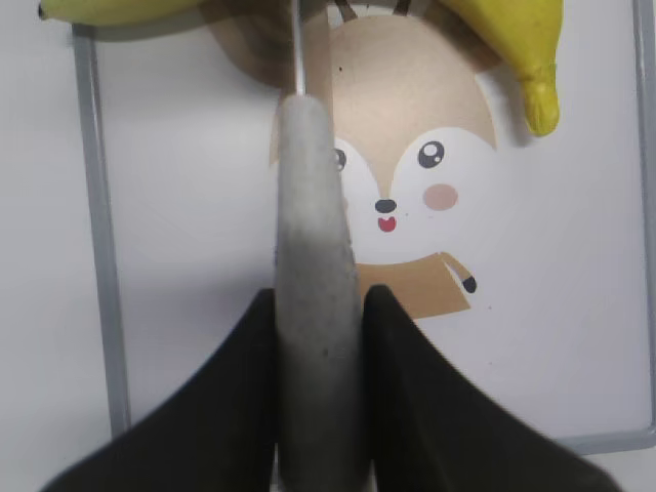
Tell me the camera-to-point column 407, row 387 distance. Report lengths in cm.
7.8 centimeters
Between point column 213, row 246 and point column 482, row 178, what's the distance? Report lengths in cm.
10.5 centimeters
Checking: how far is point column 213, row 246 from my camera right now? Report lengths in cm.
19.2 centimeters
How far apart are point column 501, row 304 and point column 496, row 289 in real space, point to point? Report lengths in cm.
0.6 centimeters
